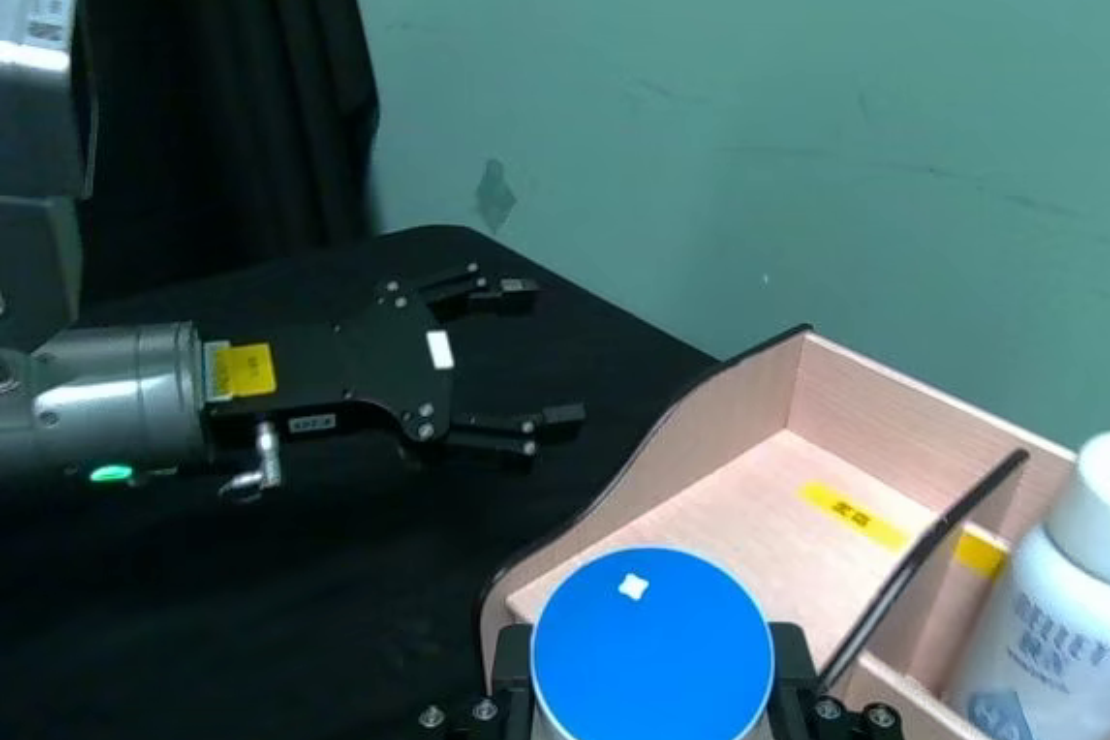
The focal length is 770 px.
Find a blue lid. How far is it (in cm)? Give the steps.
Location: (651, 663)
Opposite edges: (531, 657), (771, 657)
Size in pixels = 771 − 531 = 240 px
Actual size ≈ 4.6 cm
Depth = focal length × actual size / size in pixels = 770 × 4.6 / 240 = 14.8 cm
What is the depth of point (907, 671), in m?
0.30
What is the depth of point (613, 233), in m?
0.65
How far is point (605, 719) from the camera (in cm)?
13.9
